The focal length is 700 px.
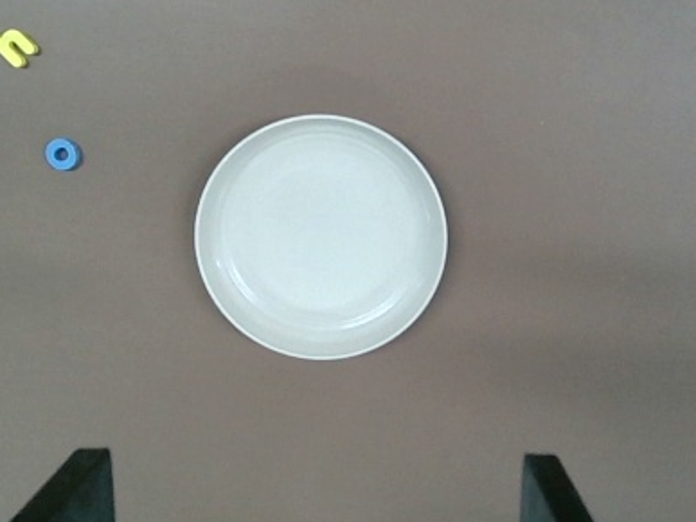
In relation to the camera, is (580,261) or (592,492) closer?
(580,261)

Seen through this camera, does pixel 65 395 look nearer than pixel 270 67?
No

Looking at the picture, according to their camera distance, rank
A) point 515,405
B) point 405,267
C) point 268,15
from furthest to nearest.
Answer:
1. point 515,405
2. point 405,267
3. point 268,15

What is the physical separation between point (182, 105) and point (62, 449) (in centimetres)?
32.7

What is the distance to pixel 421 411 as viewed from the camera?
61.3 centimetres

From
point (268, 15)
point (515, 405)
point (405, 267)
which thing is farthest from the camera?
point (515, 405)

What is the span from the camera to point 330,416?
2.028ft

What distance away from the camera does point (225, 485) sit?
64.0 centimetres

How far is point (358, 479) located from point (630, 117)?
387 mm

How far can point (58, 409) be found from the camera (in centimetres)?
62.7

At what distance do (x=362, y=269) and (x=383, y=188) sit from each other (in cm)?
7.0

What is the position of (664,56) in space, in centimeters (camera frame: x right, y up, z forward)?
(24.7, 15.9, 52.5)

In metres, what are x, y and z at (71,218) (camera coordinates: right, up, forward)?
(-0.228, 0.035, 0.579)

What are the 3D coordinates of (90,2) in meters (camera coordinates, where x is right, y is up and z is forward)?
(-0.199, 0.200, 0.531)

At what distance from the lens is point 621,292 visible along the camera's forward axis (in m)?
0.577

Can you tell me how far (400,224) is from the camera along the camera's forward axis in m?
0.559

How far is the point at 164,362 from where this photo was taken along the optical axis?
2.004 feet

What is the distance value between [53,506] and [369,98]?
45.4cm

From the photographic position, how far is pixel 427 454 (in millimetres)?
624

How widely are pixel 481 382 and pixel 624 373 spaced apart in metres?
0.124

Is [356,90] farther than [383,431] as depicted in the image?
No

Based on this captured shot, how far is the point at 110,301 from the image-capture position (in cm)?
59.8

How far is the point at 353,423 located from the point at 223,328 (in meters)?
0.140
